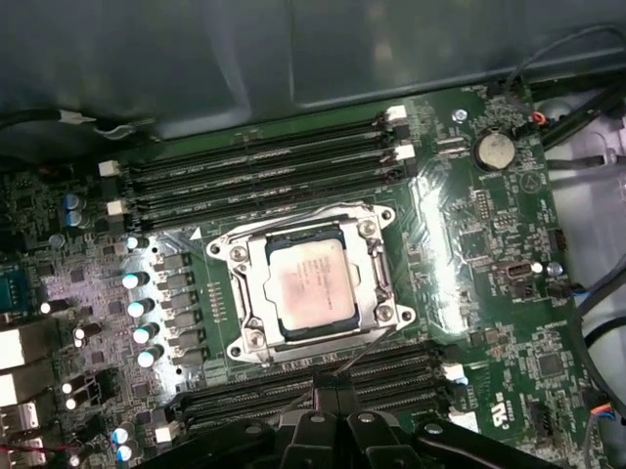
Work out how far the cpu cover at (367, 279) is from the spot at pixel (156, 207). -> About 0.117 m
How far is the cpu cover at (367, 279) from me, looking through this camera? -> About 0.204 m
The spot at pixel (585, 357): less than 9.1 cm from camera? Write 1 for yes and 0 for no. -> 0
